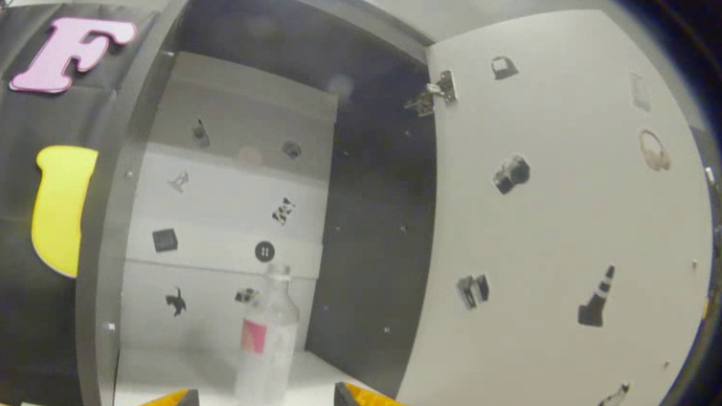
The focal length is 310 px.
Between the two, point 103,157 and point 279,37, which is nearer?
point 103,157

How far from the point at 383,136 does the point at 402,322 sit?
352mm

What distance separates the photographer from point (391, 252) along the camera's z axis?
1.527 feet

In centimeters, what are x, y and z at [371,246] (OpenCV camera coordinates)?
(1.8, 8.1, 50.5)

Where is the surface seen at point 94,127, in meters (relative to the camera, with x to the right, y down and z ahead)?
(-0.596, -0.234, 0.496)

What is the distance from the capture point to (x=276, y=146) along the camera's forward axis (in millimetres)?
586

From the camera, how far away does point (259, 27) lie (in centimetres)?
40.4

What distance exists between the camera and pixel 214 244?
1.549ft

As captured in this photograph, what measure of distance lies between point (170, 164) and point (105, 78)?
1.482 ft

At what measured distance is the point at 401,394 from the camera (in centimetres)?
34.4

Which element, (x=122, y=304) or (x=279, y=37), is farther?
(x=279, y=37)

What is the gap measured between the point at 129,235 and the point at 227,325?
0.253 m

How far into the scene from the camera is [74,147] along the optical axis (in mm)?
445

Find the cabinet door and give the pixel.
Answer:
(555, 236)

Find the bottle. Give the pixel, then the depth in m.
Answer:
[268,352], 0.278 m

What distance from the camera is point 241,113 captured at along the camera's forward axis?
54.5 cm

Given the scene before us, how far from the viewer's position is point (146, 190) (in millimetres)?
405

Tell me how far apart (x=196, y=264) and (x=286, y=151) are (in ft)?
1.012
